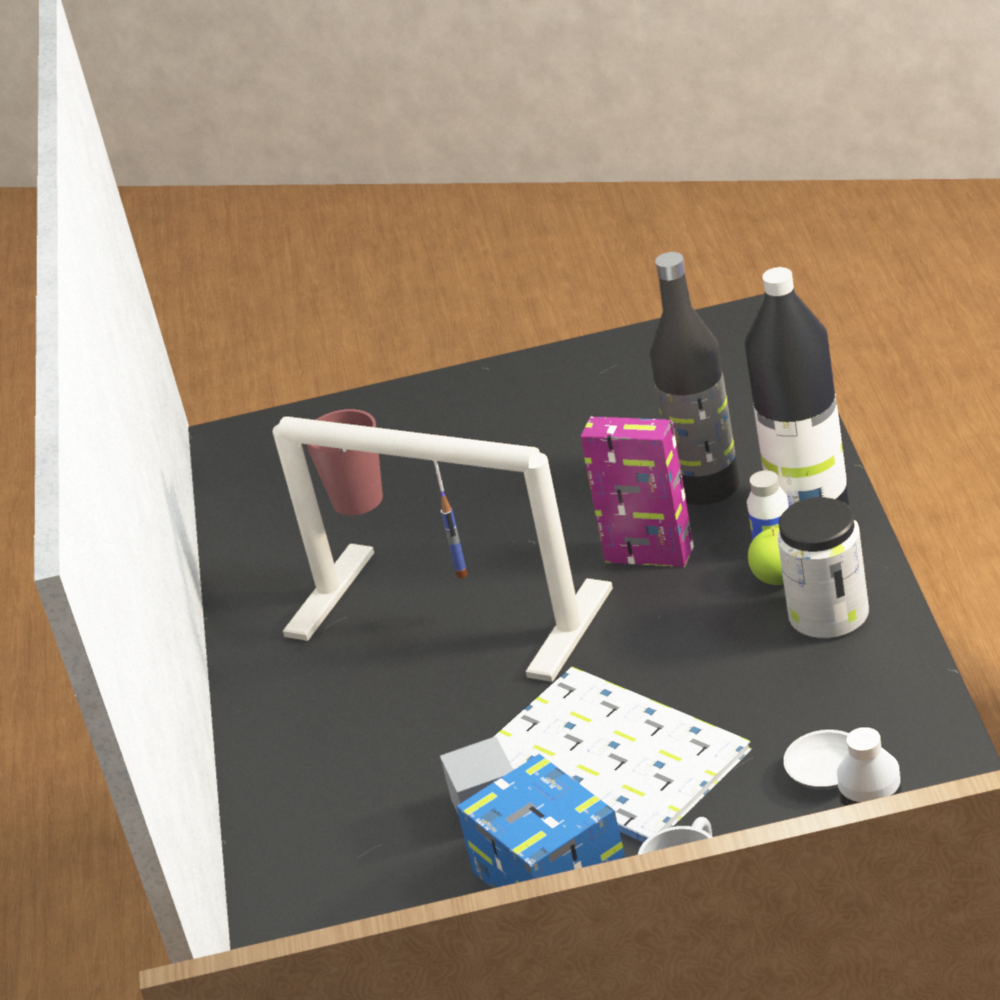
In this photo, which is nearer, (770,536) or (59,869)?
(770,536)

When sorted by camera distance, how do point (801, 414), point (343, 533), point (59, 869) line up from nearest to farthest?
point (801, 414)
point (343, 533)
point (59, 869)

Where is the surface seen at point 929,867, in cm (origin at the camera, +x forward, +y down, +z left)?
(211.2, 29.6, -34.6)

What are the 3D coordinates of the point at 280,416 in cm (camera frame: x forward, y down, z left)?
(326.1, -10.4, 27.3)

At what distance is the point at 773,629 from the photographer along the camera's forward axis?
9.035 feet

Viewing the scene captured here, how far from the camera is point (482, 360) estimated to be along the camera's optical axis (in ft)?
10.77

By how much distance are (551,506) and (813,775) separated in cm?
39.1

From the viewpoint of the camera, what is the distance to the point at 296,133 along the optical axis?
5542 millimetres

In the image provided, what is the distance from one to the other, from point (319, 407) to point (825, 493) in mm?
722

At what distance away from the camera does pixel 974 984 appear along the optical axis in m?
2.19

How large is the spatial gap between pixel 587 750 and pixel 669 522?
317 millimetres

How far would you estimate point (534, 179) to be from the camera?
5.44 metres

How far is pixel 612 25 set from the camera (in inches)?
203.27

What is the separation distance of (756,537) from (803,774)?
33.4 cm

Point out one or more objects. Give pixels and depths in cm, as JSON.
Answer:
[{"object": "jar", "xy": [822, 567], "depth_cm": 266.4}, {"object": "marker", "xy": [453, 538], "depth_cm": 279.1}]

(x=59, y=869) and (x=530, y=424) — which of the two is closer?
(x=530, y=424)

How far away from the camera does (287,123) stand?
18.152ft

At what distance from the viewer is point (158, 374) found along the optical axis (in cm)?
307.4
